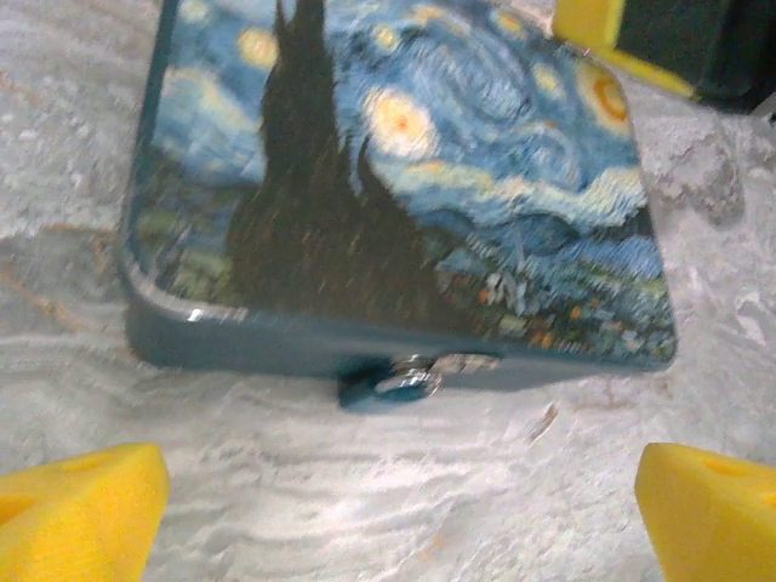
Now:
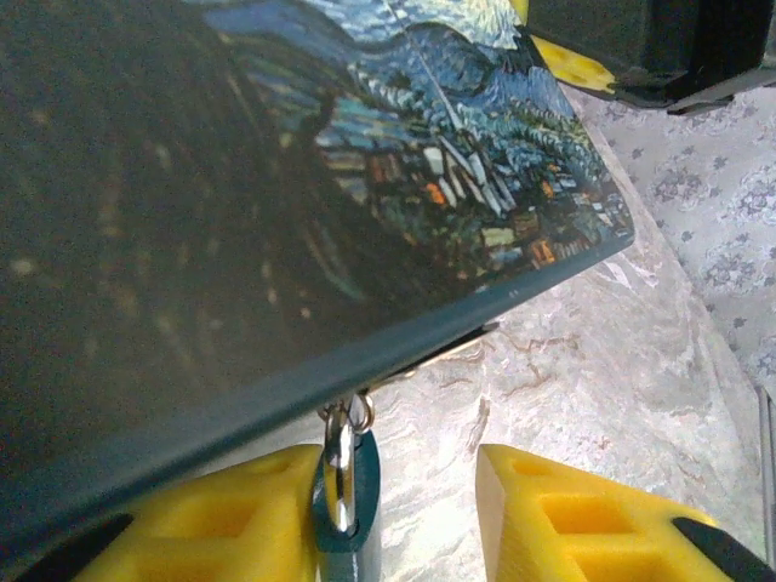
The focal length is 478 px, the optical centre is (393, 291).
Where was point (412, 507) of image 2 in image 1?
[477, 458]
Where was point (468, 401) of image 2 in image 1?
[540, 404]
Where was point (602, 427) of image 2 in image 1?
hidden
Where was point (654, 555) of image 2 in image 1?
moved
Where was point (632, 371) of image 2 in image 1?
[730, 422]
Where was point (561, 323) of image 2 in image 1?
hidden
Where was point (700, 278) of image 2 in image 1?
out of view
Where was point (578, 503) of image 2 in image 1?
moved
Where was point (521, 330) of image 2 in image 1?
hidden
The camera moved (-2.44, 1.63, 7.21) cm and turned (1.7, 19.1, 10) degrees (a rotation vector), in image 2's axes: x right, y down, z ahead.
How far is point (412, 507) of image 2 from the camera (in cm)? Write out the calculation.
Same point in image 1: (477, 458)
Lens distortion: small
Without the rotation = (477, 458) rotated by (-1.7, -19.1, -10) degrees = (346, 469)
Parallax in x = 346 - 412 = -66 px
Pixels from centre = 346 - 393 = -47 px
Depth = (focal length * move right - pixels from centre * move ahead) / parallax = (478 * (-2.44) - (-47) * 7.21) / (-66) = (-1166.32 - (-338.87)) / (-66) = -827.45 / (-66) = 12.5 cm
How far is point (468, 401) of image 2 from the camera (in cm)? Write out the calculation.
Same point in image 1: (540, 404)
Lens distortion: small
Without the rotation = (540, 404) rotated by (-1.7, -19.1, -10) degrees = (395, 401)
Parallax in x = 395 - 468 = -73 px
Pixels from centre = 395 - 393 = 2 px
Depth = (focal length * move right - pixels from centre * move ahead) / parallax = (478 * (-2.44) - 2 * 7.21) / (-73) = (-1166.32 - 14.42) / (-73) = -1180.74 / (-73) = 16.2 cm
